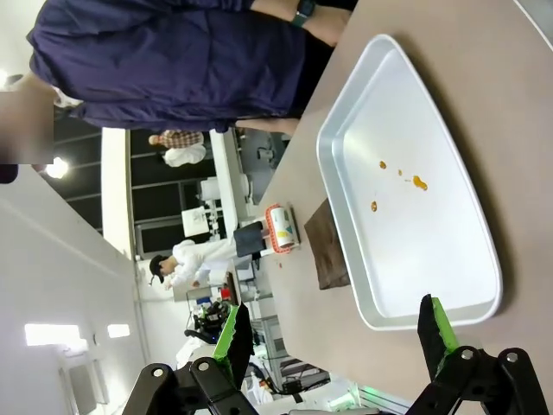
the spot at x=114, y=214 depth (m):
4.8
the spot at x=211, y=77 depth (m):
0.6
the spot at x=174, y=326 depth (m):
5.1
